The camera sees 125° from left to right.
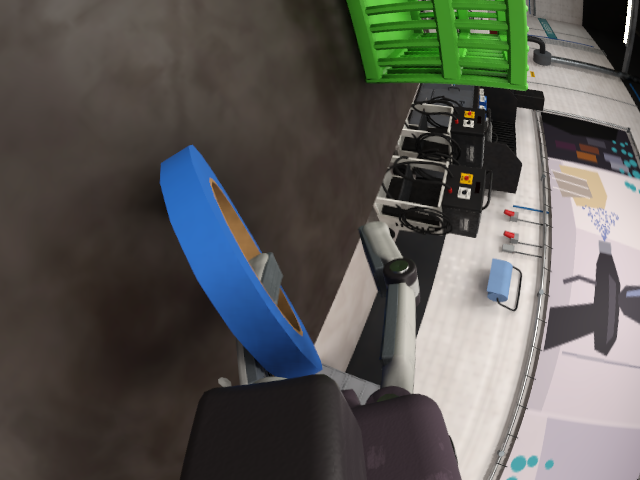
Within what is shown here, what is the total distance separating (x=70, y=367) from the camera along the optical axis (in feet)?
0.314

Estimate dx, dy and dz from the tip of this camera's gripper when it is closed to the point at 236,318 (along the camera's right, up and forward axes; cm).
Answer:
(-2.2, -0.8, -5.6)

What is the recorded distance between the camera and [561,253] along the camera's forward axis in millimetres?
2584

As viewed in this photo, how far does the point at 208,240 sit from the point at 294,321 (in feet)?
0.262

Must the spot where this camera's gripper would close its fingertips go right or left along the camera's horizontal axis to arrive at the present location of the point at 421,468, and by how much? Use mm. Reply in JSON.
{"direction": "right", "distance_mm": 17}

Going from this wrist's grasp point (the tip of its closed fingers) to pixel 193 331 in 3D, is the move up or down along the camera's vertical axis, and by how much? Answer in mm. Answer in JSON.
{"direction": "down", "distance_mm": 44}

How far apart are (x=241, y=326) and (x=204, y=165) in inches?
3.00

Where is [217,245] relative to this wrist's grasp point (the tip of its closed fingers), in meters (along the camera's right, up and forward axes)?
(-0.026, 0.011, -0.057)

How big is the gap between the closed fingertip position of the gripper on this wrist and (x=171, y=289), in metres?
0.086

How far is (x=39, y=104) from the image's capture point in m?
0.069

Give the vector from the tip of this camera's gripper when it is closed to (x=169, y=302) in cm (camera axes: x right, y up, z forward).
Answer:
(-8.4, -2.2, 1.8)

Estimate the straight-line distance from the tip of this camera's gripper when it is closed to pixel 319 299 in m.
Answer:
0.178

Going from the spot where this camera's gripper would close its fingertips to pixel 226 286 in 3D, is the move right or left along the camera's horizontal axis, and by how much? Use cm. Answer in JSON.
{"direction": "left", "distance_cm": 2.4}

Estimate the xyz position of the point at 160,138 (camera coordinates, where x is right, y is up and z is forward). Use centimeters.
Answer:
(-7.9, 5.0, 12.5)

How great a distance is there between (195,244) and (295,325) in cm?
7.7

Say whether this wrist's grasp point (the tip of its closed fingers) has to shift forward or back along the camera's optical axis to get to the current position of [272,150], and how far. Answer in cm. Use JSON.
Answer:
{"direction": "forward", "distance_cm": 7.0}

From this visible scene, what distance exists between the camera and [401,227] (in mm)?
2585

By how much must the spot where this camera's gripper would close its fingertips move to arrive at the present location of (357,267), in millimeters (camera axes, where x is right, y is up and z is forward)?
(339, -236, 2507)

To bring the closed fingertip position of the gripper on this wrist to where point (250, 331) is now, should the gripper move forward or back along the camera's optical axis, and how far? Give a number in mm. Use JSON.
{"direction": "back", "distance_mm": 54}

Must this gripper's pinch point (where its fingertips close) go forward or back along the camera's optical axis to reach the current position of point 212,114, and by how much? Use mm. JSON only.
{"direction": "forward", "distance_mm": 20}
